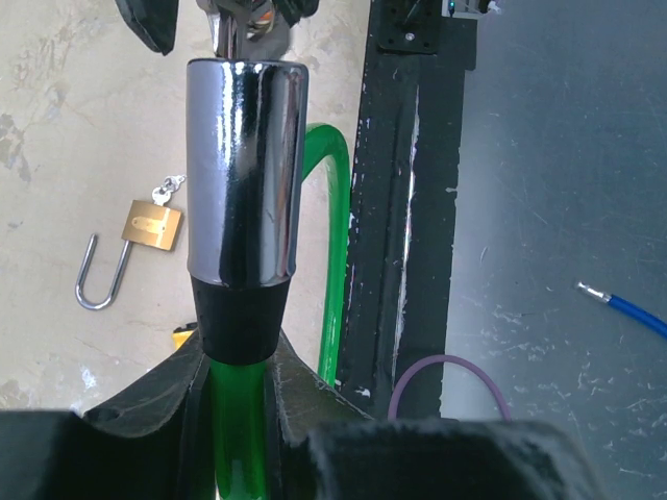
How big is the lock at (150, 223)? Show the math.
Physical size ≈ 5.7 cm
Endpoints: (127, 218), (177, 231)
Size in pixels = √((177 − 127)² + (231 − 218)²) = 52 px
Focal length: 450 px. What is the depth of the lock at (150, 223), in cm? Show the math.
Depth = focal length × physical size / size in pixels = 450 × 5.7 / 52 = 49.3 cm
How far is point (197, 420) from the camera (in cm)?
8.1
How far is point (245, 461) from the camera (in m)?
0.107
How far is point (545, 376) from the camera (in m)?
0.439
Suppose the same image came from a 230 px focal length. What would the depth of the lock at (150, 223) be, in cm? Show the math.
Depth = focal length × physical size / size in pixels = 230 × 5.7 / 52 = 25.2 cm
